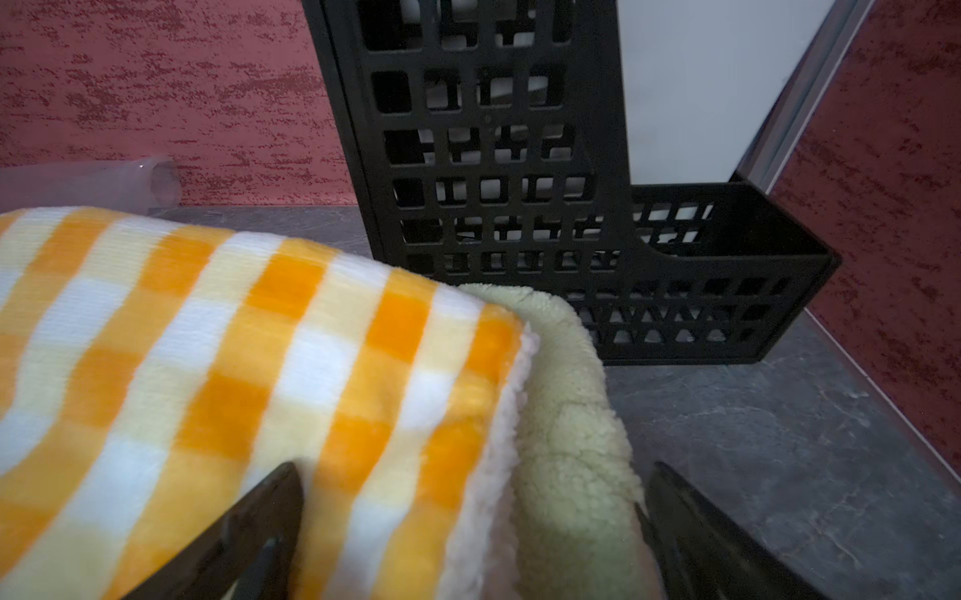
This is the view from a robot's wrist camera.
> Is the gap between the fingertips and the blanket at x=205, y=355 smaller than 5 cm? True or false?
False.
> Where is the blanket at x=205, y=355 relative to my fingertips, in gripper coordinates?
Left by 7.8 cm, up by 3.0 cm, forward by 1.6 cm.
